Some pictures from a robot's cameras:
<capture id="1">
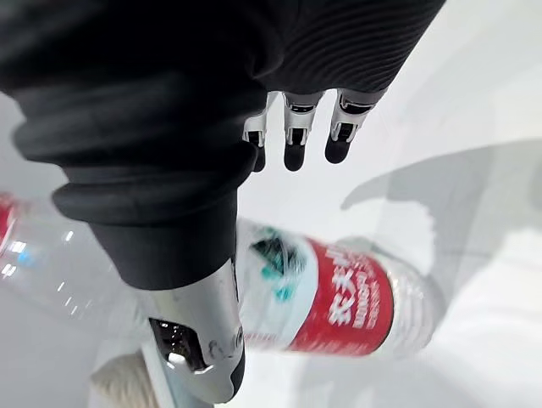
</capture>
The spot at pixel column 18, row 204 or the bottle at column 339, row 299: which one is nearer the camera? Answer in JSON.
{"answer": "spot at pixel column 18, row 204"}
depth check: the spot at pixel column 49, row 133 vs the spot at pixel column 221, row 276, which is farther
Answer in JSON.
{"answer": "spot at pixel column 221, row 276"}
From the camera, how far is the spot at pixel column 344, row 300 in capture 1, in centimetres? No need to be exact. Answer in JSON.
{"answer_cm": 13}
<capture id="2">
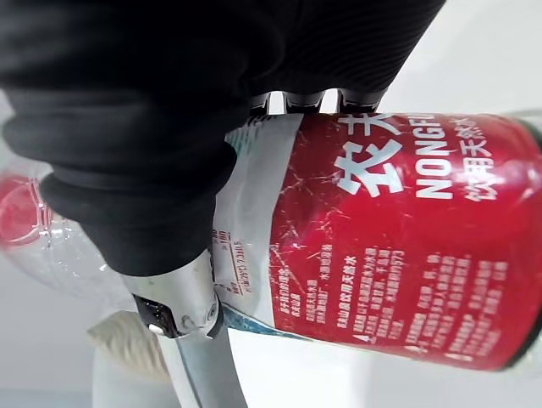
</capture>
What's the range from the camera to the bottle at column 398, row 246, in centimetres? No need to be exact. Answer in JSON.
{"answer_cm": 6}
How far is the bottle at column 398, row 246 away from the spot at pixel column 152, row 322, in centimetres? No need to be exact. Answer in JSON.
{"answer_cm": 7}
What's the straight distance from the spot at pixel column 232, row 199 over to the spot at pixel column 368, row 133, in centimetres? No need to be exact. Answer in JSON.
{"answer_cm": 4}
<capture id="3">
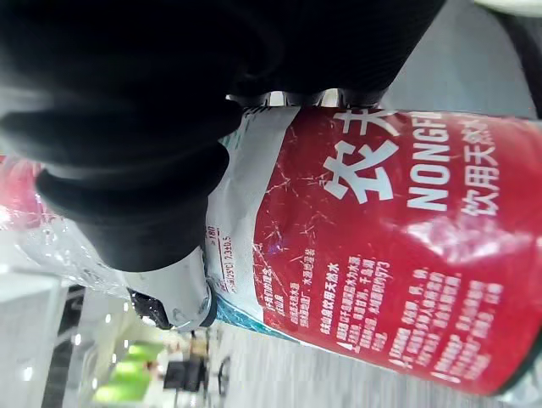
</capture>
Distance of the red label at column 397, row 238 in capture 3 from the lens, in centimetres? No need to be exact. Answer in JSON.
{"answer_cm": 6}
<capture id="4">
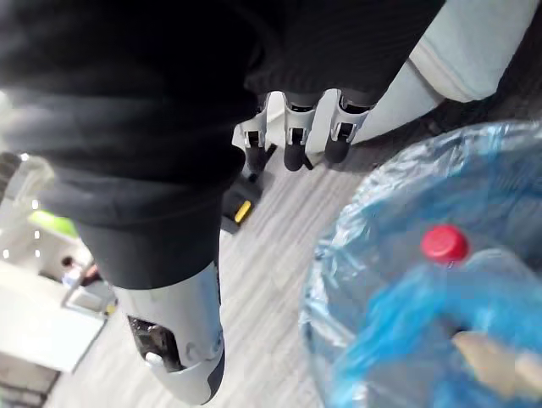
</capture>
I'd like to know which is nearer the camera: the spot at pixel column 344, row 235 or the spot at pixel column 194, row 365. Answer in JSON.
{"answer": "spot at pixel column 194, row 365"}
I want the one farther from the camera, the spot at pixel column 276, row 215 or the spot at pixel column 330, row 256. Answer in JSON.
{"answer": "spot at pixel column 276, row 215"}
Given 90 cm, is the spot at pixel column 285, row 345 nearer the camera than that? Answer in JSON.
{"answer": true}
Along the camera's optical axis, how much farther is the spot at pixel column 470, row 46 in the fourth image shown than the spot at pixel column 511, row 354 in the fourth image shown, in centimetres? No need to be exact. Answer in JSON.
{"answer_cm": 26}
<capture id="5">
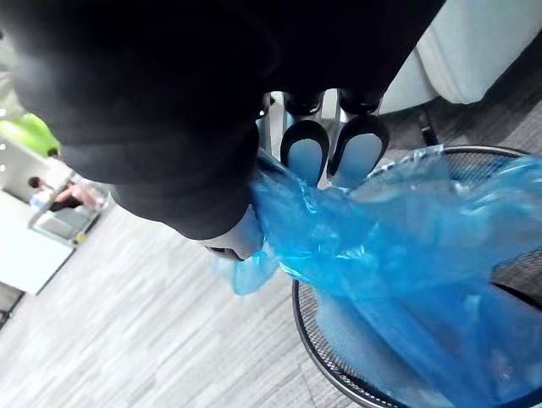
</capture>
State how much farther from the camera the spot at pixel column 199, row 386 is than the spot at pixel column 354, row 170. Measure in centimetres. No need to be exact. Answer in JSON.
{"answer_cm": 56}
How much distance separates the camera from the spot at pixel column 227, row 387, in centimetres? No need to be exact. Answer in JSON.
{"answer_cm": 59}
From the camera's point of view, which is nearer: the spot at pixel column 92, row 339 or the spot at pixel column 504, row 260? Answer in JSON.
{"answer": "spot at pixel column 504, row 260"}
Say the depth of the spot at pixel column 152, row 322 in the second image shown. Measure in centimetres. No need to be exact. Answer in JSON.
{"answer_cm": 7}
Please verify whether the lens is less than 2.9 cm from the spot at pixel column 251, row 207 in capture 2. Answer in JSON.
{"answer": false}
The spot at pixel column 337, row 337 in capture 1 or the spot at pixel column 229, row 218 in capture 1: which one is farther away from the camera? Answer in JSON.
{"answer": "spot at pixel column 337, row 337 in capture 1"}
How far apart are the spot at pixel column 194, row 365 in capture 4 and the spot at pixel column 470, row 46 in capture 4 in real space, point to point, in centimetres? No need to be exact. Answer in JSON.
{"answer_cm": 49}
